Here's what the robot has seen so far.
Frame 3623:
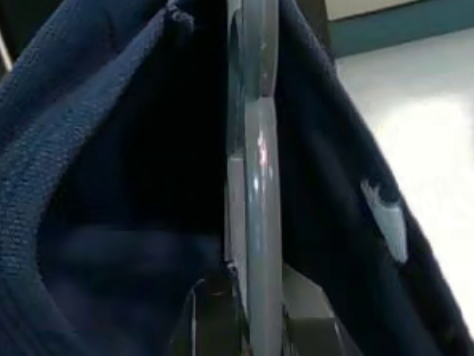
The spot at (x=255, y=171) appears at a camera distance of 87 millimetres.
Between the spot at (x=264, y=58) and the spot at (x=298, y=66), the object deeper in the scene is the spot at (x=298, y=66).
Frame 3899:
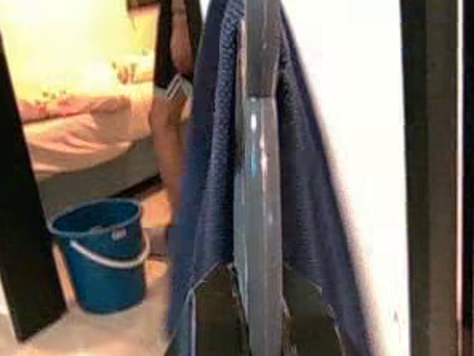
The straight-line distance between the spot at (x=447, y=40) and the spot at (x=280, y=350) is 878 millimetres.
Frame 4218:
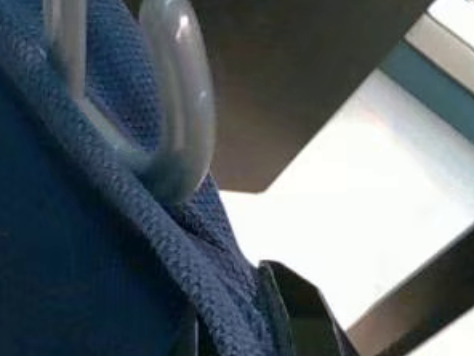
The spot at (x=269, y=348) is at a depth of 81 millimetres.
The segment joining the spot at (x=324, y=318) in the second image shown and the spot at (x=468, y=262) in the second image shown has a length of 957 millimetres.
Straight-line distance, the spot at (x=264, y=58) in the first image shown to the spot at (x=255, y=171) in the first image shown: 15 millimetres.
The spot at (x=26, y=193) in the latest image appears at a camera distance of 107 millimetres.
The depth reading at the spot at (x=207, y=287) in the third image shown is 82 millimetres.
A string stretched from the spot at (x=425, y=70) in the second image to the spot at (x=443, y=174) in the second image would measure 148 millimetres.
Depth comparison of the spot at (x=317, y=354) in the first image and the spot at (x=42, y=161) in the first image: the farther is the spot at (x=42, y=161) in the first image.
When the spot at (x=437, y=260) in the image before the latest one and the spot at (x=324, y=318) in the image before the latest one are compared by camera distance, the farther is the spot at (x=437, y=260) in the image before the latest one.
